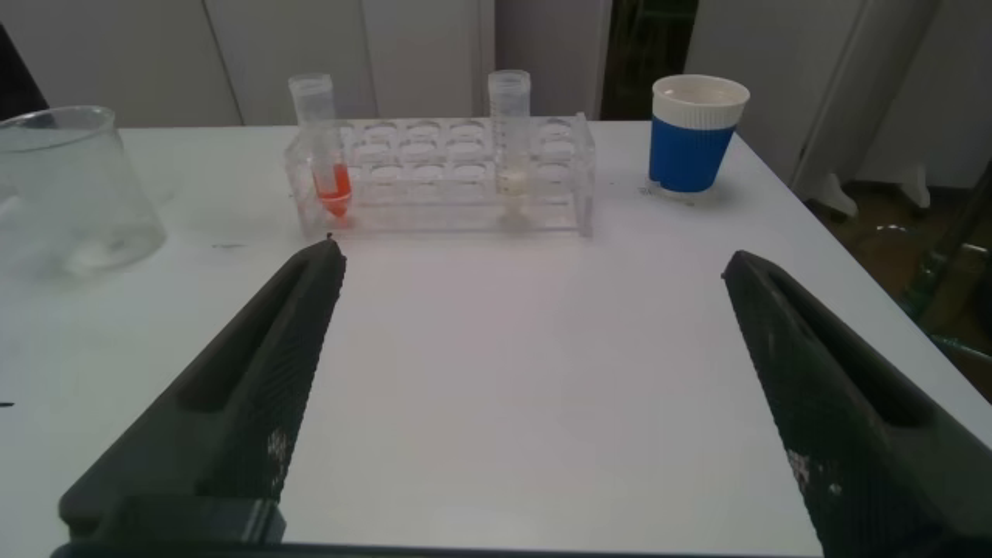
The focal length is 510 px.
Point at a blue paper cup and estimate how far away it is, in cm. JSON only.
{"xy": [690, 169], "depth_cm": 43.5}
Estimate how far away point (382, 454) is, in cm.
26.1
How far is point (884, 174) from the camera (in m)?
1.787
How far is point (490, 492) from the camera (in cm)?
24.3
